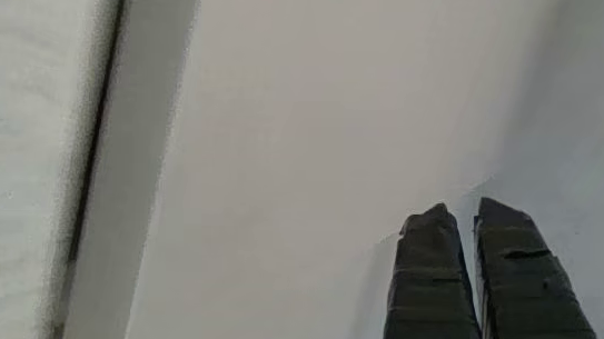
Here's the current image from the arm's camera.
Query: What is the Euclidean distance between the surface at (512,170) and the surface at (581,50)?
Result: 16.4 centimeters.
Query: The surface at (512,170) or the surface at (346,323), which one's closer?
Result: The surface at (346,323).
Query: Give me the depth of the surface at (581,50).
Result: 83.4 centimeters.
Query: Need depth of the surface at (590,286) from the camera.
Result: 86.2 centimeters.
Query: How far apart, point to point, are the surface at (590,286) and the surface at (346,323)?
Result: 52.9 centimeters.
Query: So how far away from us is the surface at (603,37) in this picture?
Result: 82.2 centimeters.
